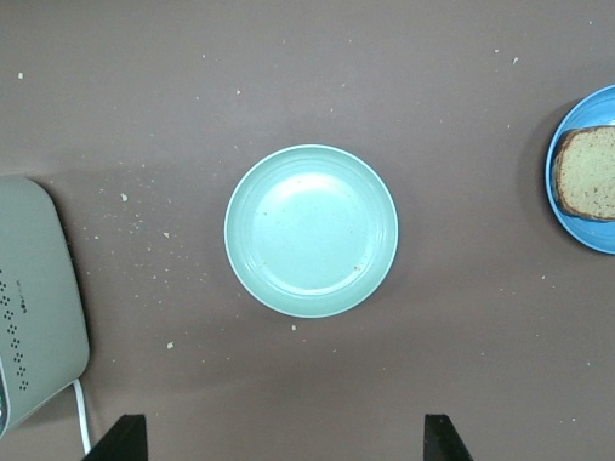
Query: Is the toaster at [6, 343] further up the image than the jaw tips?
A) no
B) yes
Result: B) yes
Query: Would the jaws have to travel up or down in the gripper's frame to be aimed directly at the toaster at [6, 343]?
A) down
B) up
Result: A) down
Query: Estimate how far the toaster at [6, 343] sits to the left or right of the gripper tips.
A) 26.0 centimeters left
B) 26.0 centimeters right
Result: A) 26.0 centimeters left
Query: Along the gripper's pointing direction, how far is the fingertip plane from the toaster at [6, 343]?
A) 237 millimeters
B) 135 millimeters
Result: A) 237 millimeters
